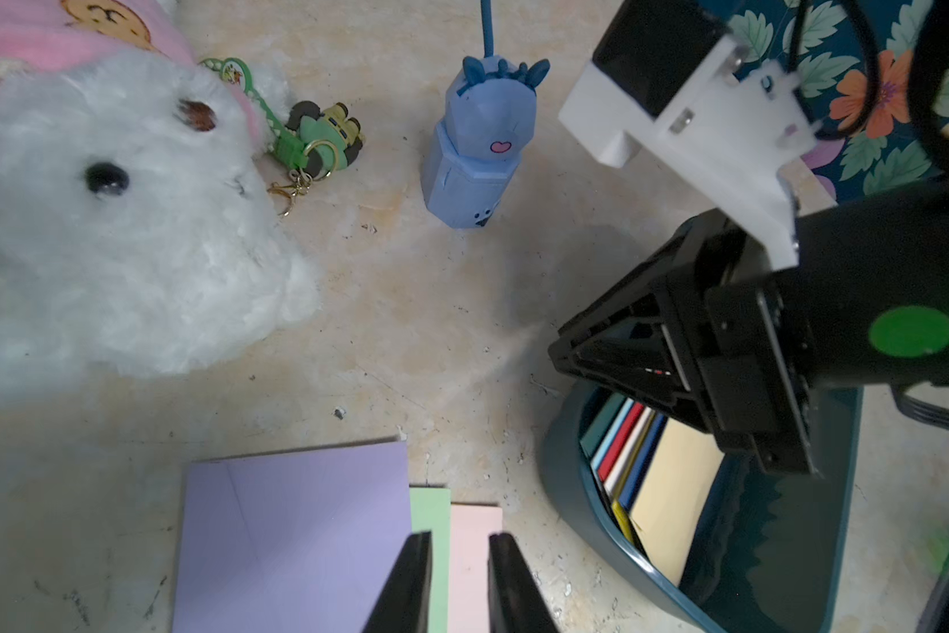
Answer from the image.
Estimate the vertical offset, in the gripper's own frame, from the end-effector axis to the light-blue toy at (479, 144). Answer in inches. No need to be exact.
up: 3 in

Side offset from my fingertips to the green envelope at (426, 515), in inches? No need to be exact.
left: 1 in

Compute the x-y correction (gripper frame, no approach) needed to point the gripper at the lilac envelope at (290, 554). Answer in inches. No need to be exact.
left: 4 in, down: 4 in

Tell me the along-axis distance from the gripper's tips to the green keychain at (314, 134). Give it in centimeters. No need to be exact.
23 cm

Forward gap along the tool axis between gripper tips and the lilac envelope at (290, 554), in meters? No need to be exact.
0.06 m

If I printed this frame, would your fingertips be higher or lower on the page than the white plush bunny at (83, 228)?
lower

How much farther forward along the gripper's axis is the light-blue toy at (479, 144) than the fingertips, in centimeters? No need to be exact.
20 cm

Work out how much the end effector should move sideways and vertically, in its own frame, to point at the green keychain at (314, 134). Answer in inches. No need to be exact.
left: 4 in, up: 3 in

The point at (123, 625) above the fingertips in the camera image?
no

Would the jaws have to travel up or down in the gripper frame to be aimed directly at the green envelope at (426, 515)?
down

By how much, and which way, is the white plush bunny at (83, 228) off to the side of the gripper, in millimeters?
left: 129 mm

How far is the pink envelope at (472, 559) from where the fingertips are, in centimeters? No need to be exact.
14 cm

